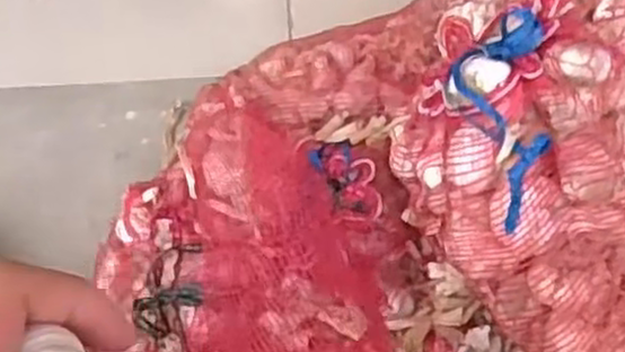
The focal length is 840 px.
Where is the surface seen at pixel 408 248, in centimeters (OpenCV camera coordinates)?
(8.2, 6.2, 71.5)

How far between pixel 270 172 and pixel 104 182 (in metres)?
0.22

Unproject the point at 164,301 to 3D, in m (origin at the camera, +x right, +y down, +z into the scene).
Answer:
(-0.123, 0.104, 0.703)

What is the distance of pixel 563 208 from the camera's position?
22.30 inches

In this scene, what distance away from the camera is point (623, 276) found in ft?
1.93

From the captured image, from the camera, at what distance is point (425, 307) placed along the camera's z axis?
70.0cm

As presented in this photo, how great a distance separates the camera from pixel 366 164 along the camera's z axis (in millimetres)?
676

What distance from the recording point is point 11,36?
91.2 cm

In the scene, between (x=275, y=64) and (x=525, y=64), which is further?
(x=275, y=64)

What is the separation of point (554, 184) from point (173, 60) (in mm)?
459

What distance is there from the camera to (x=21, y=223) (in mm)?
815

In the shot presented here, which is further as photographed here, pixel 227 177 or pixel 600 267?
pixel 227 177

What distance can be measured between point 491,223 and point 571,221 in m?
0.06

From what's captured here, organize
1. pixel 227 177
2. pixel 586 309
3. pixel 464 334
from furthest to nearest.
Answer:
pixel 227 177 → pixel 464 334 → pixel 586 309

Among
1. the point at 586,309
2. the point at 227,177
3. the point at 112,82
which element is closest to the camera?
the point at 586,309

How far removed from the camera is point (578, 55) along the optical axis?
0.57 metres

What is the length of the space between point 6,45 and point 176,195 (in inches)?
11.56

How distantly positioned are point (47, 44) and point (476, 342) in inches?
21.49

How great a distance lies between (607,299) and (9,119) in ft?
1.98

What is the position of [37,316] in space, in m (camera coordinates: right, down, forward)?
(-0.074, 0.038, 0.227)

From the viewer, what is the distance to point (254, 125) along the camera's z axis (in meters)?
0.69

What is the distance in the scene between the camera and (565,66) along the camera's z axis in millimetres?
574

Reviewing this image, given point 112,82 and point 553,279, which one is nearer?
point 553,279
